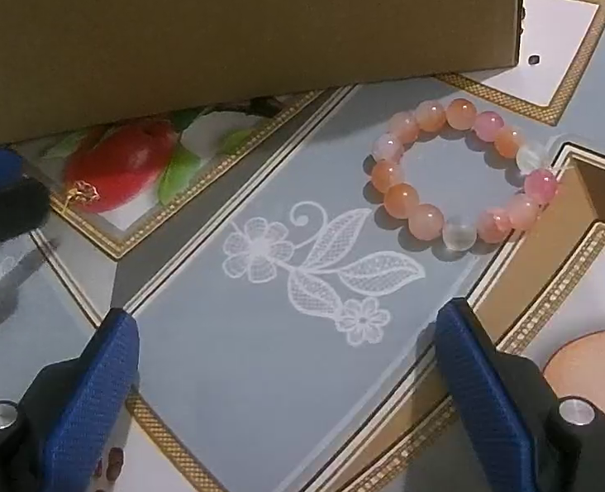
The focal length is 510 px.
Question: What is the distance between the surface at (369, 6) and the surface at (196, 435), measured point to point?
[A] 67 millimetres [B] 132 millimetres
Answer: [B] 132 millimetres

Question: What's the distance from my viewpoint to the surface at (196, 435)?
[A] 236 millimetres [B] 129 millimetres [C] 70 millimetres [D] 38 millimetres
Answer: [B] 129 millimetres

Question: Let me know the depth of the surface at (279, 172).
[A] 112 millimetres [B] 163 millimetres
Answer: [B] 163 millimetres

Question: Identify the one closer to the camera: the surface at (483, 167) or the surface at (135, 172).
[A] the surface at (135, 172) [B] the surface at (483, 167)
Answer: [B] the surface at (483, 167)

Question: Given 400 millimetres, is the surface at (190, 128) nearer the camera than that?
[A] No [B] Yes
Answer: [B] Yes

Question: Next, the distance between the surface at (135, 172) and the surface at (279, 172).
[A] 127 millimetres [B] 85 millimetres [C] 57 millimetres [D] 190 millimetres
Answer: [C] 57 millimetres

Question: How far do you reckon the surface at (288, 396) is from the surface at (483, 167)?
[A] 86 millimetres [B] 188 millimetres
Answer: [A] 86 millimetres

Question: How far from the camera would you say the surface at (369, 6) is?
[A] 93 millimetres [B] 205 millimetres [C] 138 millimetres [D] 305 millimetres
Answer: [C] 138 millimetres

